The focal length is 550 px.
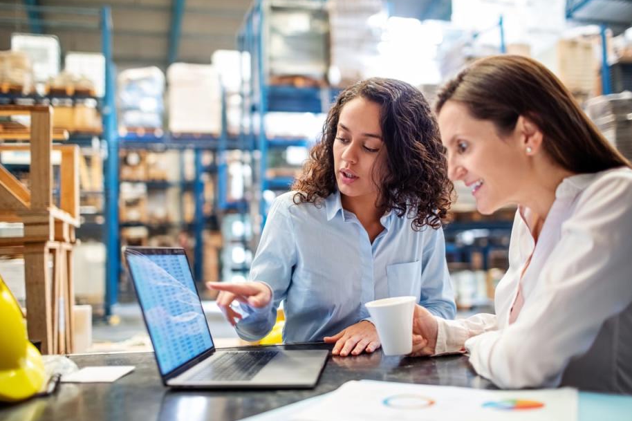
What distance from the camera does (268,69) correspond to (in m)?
5.98

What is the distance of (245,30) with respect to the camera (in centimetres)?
760

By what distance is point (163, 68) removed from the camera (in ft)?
51.0

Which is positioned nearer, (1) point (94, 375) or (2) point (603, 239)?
(2) point (603, 239)

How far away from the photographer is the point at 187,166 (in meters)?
12.0

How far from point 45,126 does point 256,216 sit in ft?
13.0

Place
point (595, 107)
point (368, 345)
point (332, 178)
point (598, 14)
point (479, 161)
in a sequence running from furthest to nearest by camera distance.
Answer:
point (598, 14) > point (595, 107) > point (332, 178) > point (368, 345) > point (479, 161)

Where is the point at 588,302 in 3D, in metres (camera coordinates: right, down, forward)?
(0.50, 0.17, 1.03)

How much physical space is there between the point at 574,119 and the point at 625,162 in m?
0.16

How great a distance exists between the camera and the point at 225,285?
4.35 ft

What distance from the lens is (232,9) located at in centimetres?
1335

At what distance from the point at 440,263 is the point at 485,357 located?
2.96ft

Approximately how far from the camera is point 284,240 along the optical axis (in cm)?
187

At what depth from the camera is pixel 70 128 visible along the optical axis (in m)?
7.14

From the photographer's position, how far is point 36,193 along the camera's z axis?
103 inches

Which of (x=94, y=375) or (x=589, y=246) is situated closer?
(x=589, y=246)

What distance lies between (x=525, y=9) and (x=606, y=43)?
1268mm

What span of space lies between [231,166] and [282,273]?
315 inches

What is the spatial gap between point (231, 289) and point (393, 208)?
814 millimetres

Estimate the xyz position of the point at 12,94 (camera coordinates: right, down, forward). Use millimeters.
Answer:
(-3673, -1404, 6645)

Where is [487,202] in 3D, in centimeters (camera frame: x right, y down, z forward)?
(40, -2, 129)

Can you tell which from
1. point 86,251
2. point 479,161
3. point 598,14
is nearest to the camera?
point 479,161

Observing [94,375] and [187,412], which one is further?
[94,375]
